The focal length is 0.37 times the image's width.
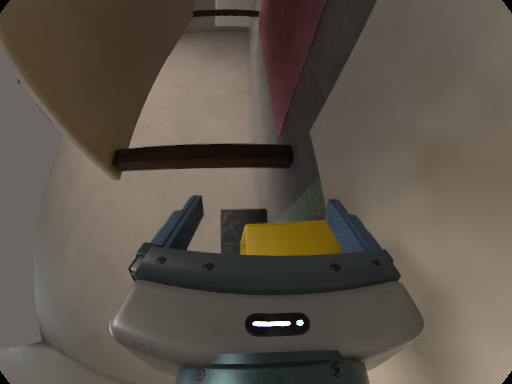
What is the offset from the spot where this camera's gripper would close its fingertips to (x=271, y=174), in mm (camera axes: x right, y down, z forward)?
(74, -106, 833)

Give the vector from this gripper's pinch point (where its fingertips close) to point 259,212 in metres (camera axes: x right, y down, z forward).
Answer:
(0.013, 0.110, 0.965)

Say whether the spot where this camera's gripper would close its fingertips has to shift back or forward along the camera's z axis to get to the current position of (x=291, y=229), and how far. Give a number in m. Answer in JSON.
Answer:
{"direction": "forward", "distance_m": 0.132}

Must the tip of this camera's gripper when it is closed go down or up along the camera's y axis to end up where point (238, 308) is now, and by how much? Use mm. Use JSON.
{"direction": "down", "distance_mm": 22}

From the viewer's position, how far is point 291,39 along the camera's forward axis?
1.740 feet

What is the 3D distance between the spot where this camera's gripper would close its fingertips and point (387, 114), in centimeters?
20.7

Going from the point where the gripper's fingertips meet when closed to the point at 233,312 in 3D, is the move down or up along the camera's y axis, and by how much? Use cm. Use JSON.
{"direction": "down", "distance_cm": 2.3}

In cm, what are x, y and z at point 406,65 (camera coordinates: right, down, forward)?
(18.3, -15.4, 13.9)

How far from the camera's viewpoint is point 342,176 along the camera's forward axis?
1.061 feet

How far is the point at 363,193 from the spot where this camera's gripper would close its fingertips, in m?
0.189

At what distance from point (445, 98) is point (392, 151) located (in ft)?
0.339

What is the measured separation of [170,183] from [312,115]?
1278 mm

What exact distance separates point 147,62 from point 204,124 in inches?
38.48

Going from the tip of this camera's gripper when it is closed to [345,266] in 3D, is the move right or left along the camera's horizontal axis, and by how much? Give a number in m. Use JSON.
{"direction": "right", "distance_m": 0.028}

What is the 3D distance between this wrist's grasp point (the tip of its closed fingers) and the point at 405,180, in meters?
0.174

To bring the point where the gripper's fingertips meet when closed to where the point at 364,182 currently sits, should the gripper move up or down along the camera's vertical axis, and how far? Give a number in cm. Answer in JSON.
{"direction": "up", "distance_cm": 2.8}

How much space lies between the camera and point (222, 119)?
1699mm

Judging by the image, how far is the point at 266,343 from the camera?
0.039 m

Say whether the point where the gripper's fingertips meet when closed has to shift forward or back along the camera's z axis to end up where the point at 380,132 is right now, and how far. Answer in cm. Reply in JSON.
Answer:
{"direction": "forward", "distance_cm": 5.1}

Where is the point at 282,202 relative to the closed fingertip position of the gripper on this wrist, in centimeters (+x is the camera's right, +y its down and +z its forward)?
(10.3, 3.1, 61.9)
